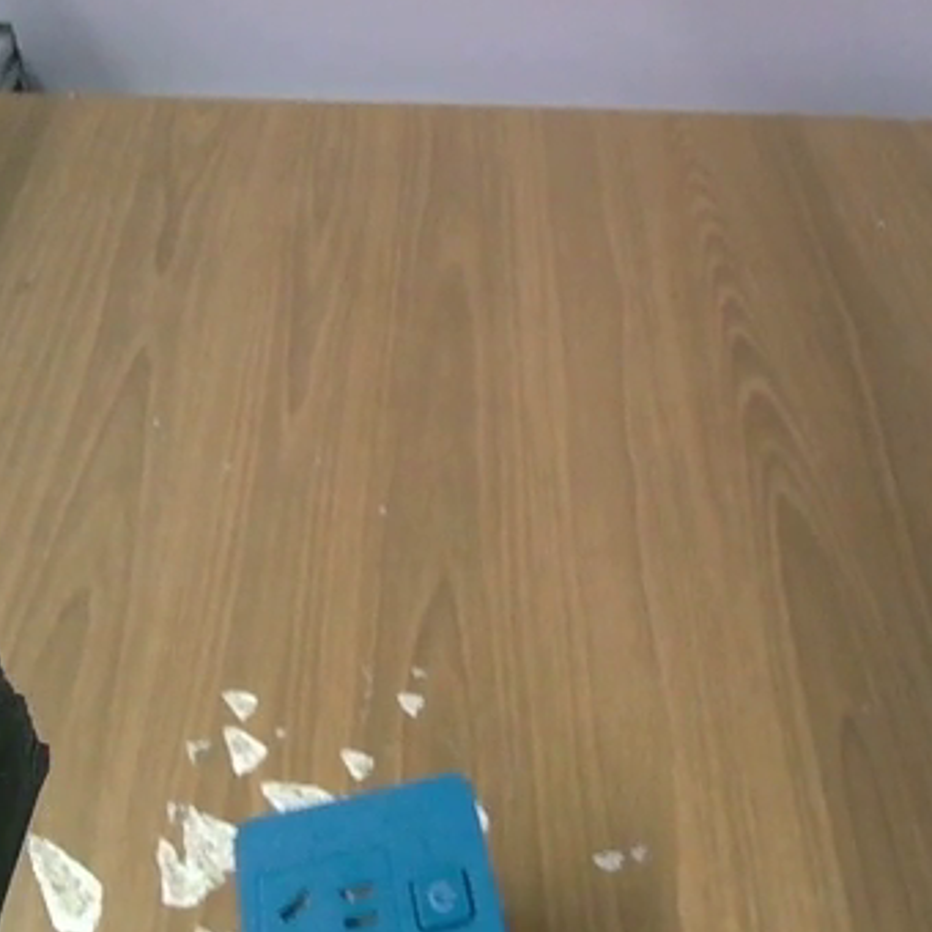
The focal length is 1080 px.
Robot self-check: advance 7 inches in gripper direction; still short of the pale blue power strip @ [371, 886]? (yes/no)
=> No.
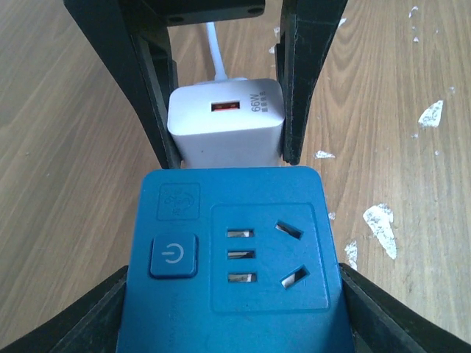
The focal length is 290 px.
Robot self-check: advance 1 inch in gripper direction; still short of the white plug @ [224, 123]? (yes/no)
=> Yes.
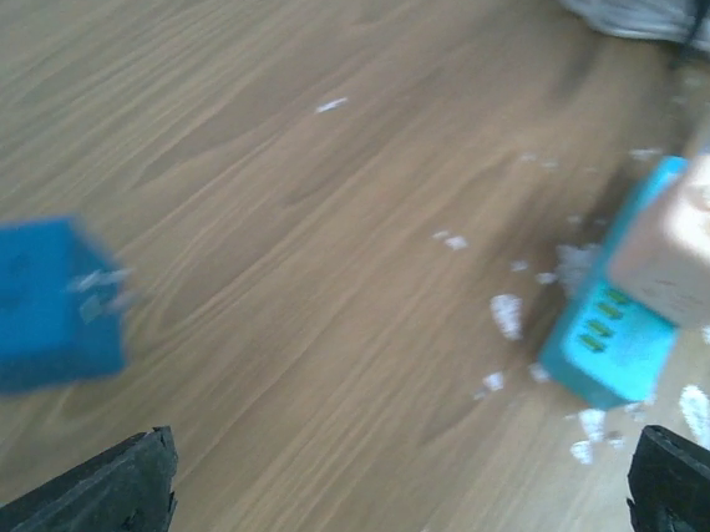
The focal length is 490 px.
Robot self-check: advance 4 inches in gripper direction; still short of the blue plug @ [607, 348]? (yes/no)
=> Yes.
